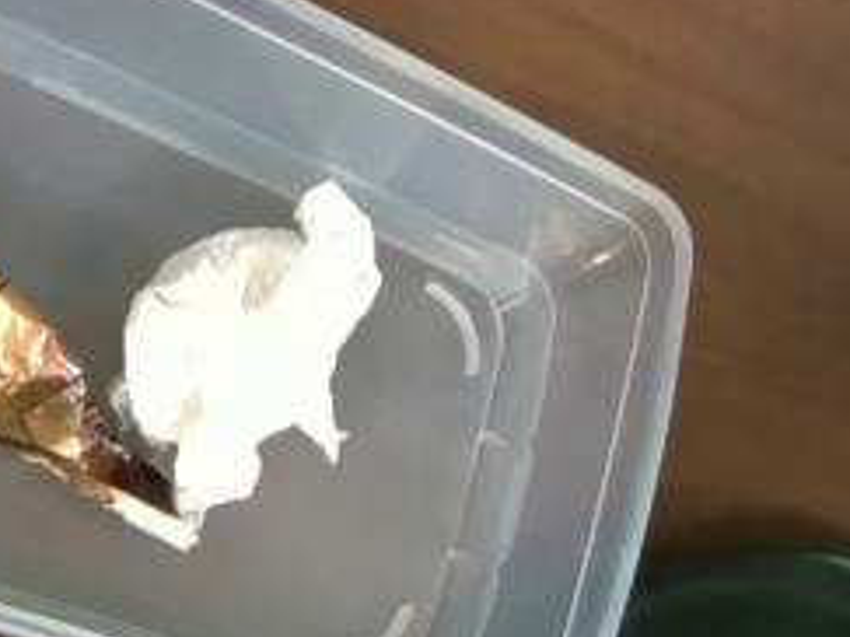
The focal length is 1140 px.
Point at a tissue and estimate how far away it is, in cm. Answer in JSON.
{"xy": [250, 309], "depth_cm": 36.1}
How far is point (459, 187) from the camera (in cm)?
39.6
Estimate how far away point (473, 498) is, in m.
0.429
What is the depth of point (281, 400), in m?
0.362
